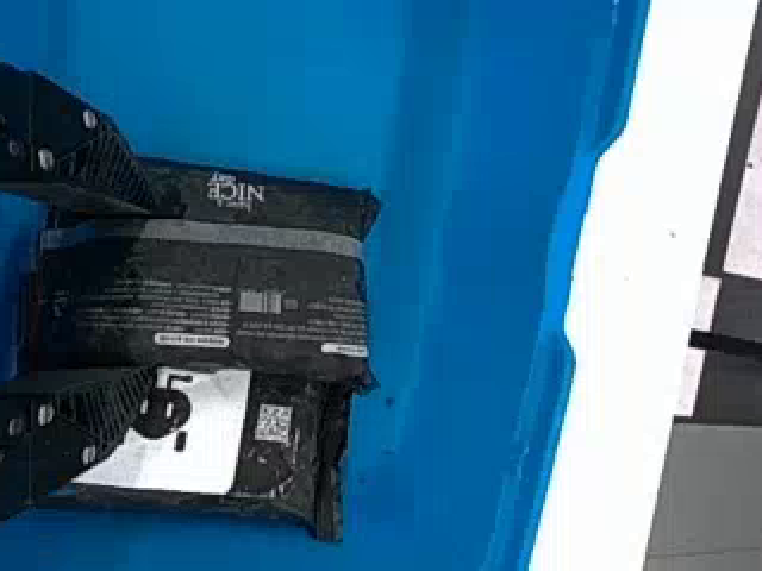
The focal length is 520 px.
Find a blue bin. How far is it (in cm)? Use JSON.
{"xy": [441, 101], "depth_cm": 24.7}
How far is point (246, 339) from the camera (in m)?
0.178
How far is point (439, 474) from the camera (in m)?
0.239
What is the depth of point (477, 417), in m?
0.226
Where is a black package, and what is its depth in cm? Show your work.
Location: (225, 289)
Edge pixels: (42, 261), (363, 280)
Size in pixels = √((363 − 42)² + (280 − 261)²) = 322 px
Real size ≈ 11.6 cm
Distance from the camera = focal length × real size ÷ size in pixels = 520 × 11.6 ÷ 322 = 18.7 cm
